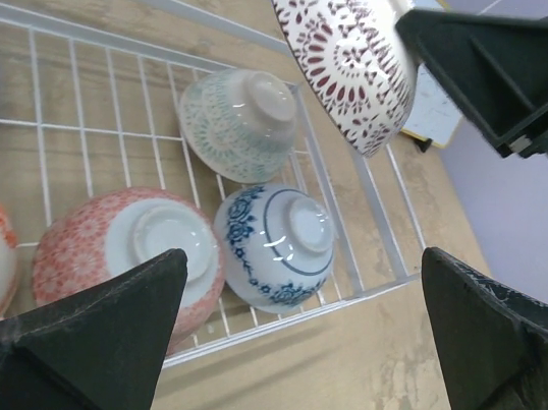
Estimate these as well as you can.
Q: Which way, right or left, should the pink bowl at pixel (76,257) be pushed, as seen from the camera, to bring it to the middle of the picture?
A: Right
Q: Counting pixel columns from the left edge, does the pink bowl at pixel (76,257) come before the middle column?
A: Yes
